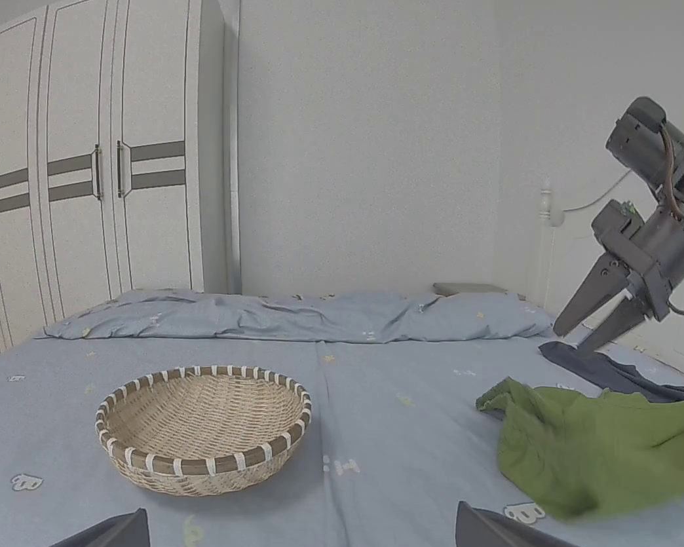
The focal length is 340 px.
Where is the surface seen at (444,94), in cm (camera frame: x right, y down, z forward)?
(60.3, -105.6, 191.5)

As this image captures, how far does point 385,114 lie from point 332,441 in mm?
1869

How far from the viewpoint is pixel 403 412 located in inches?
20.64

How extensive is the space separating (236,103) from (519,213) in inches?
63.92

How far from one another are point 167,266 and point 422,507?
4.466 feet

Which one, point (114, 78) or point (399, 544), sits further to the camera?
point (114, 78)

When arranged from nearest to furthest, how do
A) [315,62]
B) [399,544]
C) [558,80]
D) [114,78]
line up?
[399,544]
[114,78]
[558,80]
[315,62]

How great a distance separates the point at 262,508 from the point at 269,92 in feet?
6.496

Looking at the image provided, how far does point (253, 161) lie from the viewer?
1833mm

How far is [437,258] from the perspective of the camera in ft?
6.646

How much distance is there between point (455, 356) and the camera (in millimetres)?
808

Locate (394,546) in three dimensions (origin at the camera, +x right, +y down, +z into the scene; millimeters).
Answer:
(58, 255, 258)

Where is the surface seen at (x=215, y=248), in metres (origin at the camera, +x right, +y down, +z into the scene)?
(-0.614, -0.136, 1.611)

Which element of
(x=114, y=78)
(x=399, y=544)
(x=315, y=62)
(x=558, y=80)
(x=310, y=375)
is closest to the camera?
(x=399, y=544)

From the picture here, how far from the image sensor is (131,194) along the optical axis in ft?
4.204

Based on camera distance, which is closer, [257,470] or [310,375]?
[257,470]

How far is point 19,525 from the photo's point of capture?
195mm

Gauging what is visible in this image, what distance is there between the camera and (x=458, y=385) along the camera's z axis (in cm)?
64.0

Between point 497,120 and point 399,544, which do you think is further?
point 497,120

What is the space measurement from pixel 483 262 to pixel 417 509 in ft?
6.441

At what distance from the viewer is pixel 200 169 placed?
134.5 centimetres

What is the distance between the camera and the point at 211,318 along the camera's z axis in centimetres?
89.9

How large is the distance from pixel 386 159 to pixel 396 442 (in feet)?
5.707
